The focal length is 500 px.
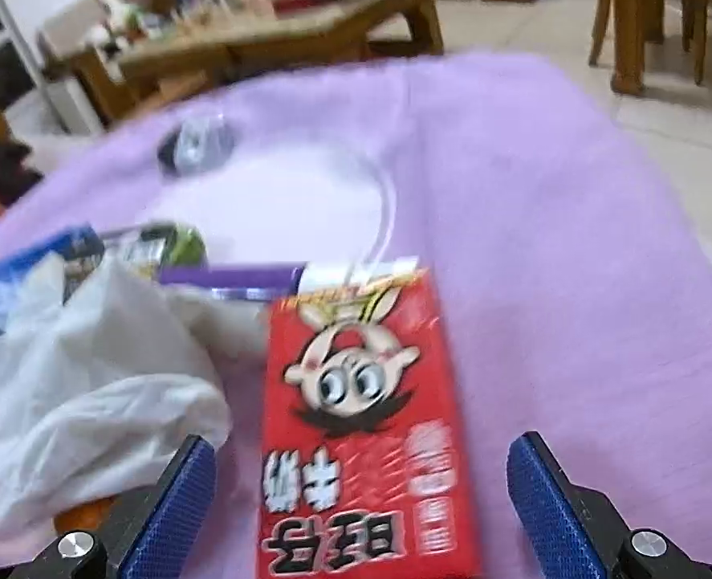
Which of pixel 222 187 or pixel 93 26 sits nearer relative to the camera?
pixel 222 187

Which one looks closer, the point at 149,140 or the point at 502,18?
the point at 149,140

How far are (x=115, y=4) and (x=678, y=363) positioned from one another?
12.512 feet

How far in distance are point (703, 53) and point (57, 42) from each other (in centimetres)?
366.5

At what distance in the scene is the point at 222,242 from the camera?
0.800 ft

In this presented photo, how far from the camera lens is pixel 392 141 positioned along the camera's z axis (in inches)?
9.85

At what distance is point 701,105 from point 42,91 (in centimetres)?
378.1

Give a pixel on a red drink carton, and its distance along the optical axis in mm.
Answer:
(366, 437), 110 mm

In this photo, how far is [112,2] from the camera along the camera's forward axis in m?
2.796

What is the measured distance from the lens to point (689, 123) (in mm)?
1357

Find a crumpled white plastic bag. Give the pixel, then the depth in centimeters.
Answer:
[89,373], 12.8 centimeters

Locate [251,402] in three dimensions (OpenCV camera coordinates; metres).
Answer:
(-0.035, 0.038, 0.164)

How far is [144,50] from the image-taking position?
1981 millimetres

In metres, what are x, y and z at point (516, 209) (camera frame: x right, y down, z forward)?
(0.064, -0.033, 0.191)

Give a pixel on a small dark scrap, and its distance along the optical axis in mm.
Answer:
[197,144], 298 mm

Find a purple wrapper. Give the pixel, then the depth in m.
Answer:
[233, 275], 0.174 m

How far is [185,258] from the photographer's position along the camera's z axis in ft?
0.657

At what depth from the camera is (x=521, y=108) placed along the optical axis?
0.792ft

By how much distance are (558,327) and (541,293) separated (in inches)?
0.61

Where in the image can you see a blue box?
[17, 272]

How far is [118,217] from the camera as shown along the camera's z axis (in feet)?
0.976

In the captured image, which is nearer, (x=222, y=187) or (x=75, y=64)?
(x=222, y=187)
